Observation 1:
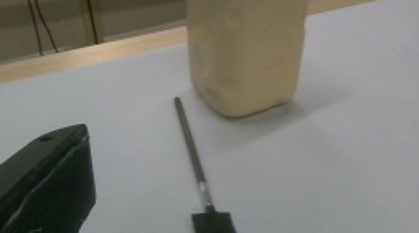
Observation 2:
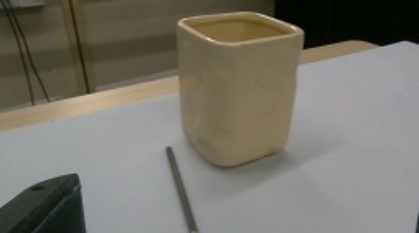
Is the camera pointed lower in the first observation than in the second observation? Yes.
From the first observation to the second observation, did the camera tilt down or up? Up.
